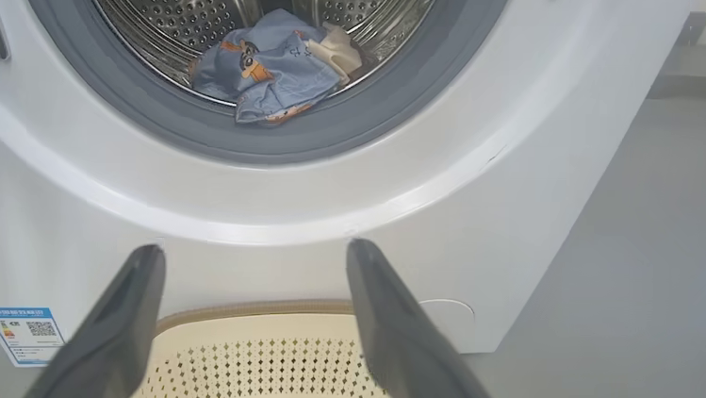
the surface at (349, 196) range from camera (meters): 0.416
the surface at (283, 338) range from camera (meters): 0.481
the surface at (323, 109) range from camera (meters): 0.398
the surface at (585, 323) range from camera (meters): 0.684
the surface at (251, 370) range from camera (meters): 0.497
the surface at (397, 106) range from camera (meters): 0.367
